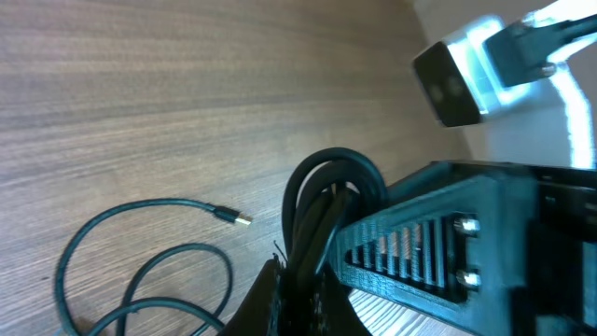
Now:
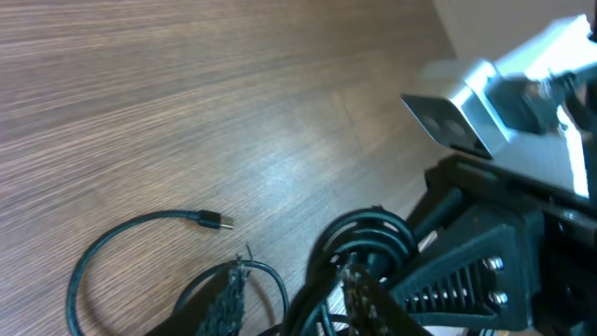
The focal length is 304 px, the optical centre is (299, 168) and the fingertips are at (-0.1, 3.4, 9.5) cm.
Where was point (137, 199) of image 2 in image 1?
[144, 183]
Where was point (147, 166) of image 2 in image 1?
[157, 160]
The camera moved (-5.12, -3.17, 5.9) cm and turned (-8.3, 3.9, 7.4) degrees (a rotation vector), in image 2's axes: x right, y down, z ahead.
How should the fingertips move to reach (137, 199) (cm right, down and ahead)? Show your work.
Same point in image 1: (144, 183)
Lens distortion: small
With the camera's turn undone = (144, 183) rotated by (8.3, -3.9, -7.4) degrees = (118, 161)
Parallax in y = 161 - 199 = -38 px
Pixels from centre = 161 - 168 = -7 px
Depth = (focal length * move down - pixels from centre * move ahead) / parallax = (304 * (-3.17) - (-7) * 5.9) / (-38) = (-963.68 - (-41.3)) / (-38) = -922.38 / (-38) = 24.3 cm
Right of the camera = (x - centre x) * depth / focal length = (137 - 299) * 24.3 / 304 = -12.9 cm
Down from the camera = (y - centre y) * depth / focal length = (199 - 168) * 24.3 / 304 = 2.5 cm
Offset = (right, down, depth) - fingertips = (-12.9, 2.5, 24.3) - (-0.1, 3.4, 9.5) = (-12.8, -0.9, 14.8) cm
Would the fingertips close on that exact spot? no
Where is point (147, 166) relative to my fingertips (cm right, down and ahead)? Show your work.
Same point in image 1: (157, 160)
Lens distortion: small
With the camera's turn undone = (157, 160) rotated by (8.3, -3.9, -7.4) degrees = (127, 135)
Parallax in y = 135 - 166 = -31 px
Pixels from centre = 135 - 168 = -33 px
Depth = (focal length * move down - pixels from centre * move ahead) / parallax = (304 * (-3.17) - (-33) * 5.9) / (-31) = (-963.68 - (-194.7)) / (-31) = -768.98 / (-31) = 24.8 cm
Right of the camera = (x - centre x) * depth / focal length = (147 - 299) * 24.8 / 304 = -12.4 cm
Down from the camera = (y - centre y) * depth / focal length = (166 - 168) * 24.8 / 304 = -0.2 cm
Offset = (right, down, depth) - fingertips = (-12.4, -0.2, 24.8) - (-0.1, 3.4, 9.5) = (-12.3, -3.6, 15.3) cm
Would the fingertips close on that exact spot? no
